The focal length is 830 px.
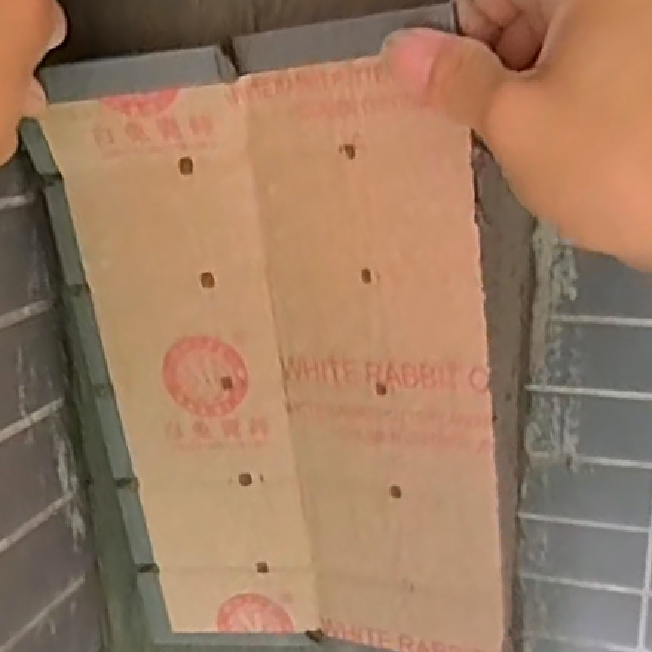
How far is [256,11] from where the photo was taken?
1.165 ft

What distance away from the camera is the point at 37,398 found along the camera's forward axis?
1.324 feet

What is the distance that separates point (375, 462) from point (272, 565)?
8.8 cm

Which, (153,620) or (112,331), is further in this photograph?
(153,620)

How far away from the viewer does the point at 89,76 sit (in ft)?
1.141

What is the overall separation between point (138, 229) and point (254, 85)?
0.085 m

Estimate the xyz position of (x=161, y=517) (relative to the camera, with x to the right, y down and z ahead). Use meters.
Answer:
(-0.083, 0.098, 0.421)

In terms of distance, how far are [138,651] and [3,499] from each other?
5.68 inches

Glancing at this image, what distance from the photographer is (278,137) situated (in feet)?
1.141

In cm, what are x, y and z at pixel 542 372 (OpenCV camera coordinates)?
(14.8, 3.2, 55.3)

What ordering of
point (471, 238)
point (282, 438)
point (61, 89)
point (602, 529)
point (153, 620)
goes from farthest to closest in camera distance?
point (602, 529) > point (153, 620) > point (282, 438) > point (61, 89) > point (471, 238)

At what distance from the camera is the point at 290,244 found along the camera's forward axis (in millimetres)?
361

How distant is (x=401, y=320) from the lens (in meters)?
0.344

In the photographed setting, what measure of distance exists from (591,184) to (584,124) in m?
0.017

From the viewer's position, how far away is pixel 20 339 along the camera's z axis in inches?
15.45

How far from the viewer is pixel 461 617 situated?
371 millimetres

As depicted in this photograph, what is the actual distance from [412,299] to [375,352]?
3.1 cm

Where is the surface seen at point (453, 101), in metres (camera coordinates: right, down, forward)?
(0.044, -0.076, 0.288)

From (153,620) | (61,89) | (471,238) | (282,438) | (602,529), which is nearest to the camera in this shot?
(471,238)

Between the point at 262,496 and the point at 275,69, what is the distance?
7.72 inches

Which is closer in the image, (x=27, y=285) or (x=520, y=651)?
(x=27, y=285)

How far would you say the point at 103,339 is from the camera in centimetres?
39.8
